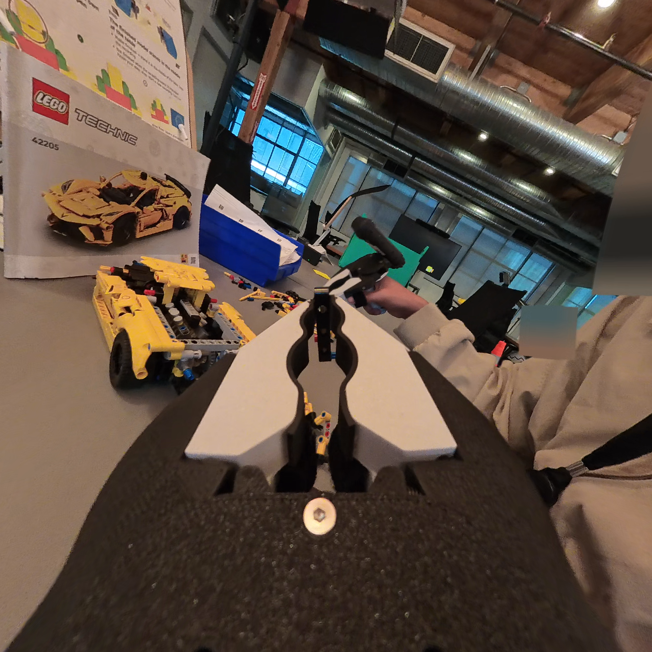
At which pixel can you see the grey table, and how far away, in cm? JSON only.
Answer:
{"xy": [53, 405], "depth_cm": 18.4}

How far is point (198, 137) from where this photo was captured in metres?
4.259

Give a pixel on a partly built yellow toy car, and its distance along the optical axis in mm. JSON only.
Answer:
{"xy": [159, 317], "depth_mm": 243}

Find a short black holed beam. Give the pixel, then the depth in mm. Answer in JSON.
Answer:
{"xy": [323, 331], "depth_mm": 143}

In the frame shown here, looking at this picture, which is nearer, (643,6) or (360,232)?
(360,232)

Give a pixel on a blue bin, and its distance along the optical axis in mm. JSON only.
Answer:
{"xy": [243, 243], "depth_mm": 571}

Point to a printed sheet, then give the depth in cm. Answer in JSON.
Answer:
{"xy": [106, 46], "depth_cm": 32.3}

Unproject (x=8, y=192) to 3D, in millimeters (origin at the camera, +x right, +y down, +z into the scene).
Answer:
(-280, -118, 241)

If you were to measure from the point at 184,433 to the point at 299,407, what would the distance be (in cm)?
2.9

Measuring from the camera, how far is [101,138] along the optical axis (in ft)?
0.946

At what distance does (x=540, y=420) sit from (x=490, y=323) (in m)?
0.939

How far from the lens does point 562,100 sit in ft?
10.436

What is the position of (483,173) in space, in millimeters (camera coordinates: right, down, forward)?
(2581, -2503, 4486)

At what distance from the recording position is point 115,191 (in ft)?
1.069

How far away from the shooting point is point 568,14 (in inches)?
96.40

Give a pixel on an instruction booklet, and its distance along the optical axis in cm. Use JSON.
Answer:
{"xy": [102, 176], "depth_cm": 30.4}

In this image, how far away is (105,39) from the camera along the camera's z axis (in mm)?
321

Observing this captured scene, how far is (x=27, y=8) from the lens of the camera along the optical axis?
0.252 meters

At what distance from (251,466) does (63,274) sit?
1.229 feet

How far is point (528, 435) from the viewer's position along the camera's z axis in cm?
36.9

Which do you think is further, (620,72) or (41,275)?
(620,72)

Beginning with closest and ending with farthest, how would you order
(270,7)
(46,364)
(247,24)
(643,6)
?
(46,364) < (247,24) < (643,6) < (270,7)

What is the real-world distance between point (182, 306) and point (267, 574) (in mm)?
288
